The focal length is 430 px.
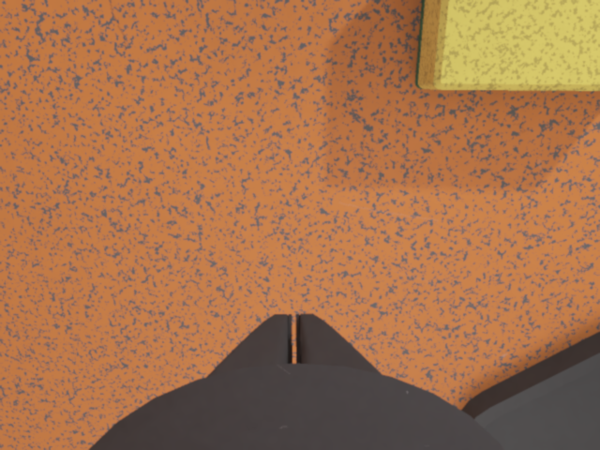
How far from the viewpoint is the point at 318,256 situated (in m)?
0.21

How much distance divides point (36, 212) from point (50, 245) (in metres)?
0.02

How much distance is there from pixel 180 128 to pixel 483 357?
18.9 cm

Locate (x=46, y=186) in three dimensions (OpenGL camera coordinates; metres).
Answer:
(-0.123, 0.019, -0.211)

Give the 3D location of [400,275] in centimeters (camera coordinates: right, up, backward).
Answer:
(4.9, -2.5, -21.3)

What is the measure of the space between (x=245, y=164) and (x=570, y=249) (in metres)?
0.16

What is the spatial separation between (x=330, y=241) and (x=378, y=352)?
67 mm

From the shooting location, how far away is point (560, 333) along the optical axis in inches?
8.54

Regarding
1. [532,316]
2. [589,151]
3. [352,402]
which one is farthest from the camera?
[532,316]

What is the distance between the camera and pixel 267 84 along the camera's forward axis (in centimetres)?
19.0

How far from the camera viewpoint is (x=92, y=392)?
9.74 inches

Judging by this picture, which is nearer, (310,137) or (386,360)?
(310,137)

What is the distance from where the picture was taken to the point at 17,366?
0.24 metres

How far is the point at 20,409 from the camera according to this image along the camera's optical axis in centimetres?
25.5

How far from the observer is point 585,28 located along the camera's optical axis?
14.1 cm

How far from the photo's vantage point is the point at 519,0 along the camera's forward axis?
140 mm

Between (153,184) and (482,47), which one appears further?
(153,184)
